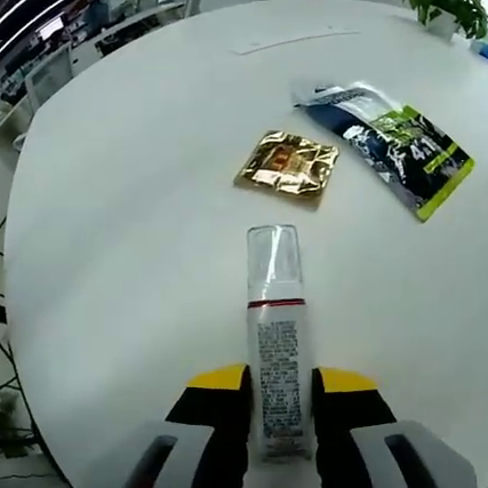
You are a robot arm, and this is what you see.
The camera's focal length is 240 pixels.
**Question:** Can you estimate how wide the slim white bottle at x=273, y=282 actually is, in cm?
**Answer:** 2.9 centimetres.

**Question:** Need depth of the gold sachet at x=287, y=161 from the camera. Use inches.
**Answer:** 6.8 inches.

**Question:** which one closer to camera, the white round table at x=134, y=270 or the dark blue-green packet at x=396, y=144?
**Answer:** The white round table.

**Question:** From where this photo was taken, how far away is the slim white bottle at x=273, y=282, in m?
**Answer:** 0.115 metres.

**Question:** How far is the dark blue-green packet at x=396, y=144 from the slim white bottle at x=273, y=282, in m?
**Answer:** 0.166 metres.

